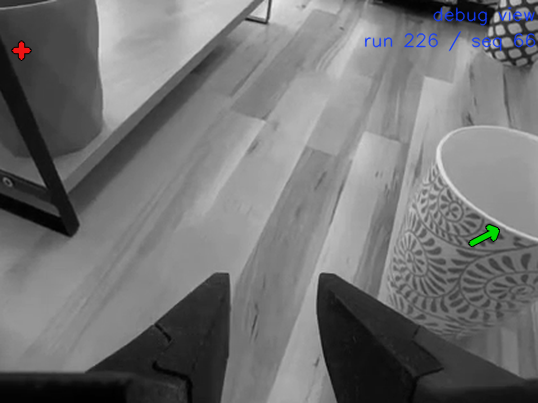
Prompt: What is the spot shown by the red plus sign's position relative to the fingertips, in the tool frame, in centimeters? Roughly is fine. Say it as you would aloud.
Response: twelve centimetres to the left; seven centimetres up; thirteen centimetres forward

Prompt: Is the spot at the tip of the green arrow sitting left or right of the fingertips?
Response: right

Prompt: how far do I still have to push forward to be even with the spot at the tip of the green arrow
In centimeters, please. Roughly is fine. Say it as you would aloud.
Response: seven centimetres

